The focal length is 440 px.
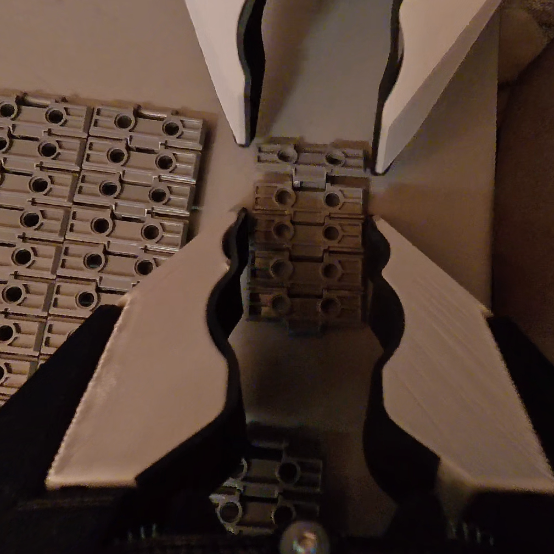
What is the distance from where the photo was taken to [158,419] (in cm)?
7.4

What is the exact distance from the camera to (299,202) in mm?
150

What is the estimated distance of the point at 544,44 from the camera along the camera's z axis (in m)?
0.179

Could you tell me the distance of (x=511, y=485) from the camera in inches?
2.40

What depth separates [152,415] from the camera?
75 millimetres

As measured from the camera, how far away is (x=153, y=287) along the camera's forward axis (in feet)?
0.338

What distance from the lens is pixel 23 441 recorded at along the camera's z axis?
0.072 m

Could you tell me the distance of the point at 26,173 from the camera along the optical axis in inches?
6.08

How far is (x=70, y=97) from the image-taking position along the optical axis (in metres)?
0.163
